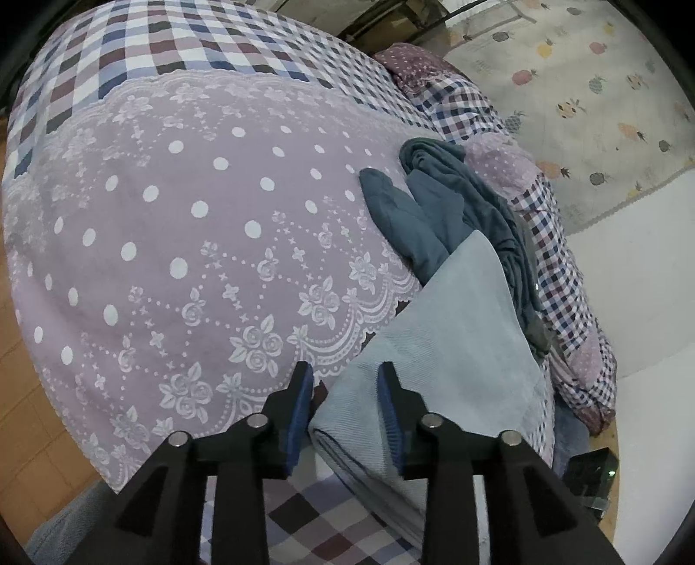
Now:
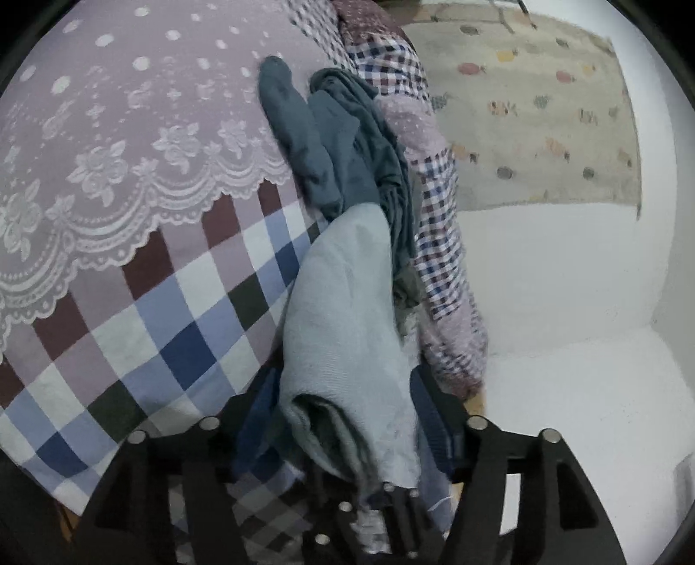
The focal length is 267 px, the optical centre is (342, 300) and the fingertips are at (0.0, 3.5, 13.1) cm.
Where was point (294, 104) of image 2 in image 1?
[403, 211]
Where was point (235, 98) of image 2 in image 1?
[352, 231]
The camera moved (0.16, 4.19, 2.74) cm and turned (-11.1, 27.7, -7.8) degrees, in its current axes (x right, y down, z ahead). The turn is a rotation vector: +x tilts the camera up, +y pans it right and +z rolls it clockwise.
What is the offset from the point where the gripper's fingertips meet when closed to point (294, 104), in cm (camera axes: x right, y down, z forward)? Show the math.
Match in image 1: (403, 211)
Lens distortion: too large to triangulate
Depth ≈ 16.5 cm
Right of the camera ≈ -3.8 cm
Down from the camera ≈ -15.3 cm
From the fingertips = (right, down, depth) − fingertips = (-3.8, -15.3, 16.5) − (0.0, 3.5, 13.1) = (-3.8, -18.8, 3.4) cm
Between the fingers? no
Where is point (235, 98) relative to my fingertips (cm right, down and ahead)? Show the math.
Match in image 1: (352, 231)
Lens distortion: too large to triangulate
Depth ≈ 11.6 cm
Right of the camera ≈ -6.5 cm
Down from the camera ≈ -12.1 cm
From the fingertips = (right, down, depth) − fingertips = (-6.5, -12.1, 11.6) − (0.0, 3.5, 13.1) = (-6.5, -15.6, -1.5) cm
Between the fingers? no
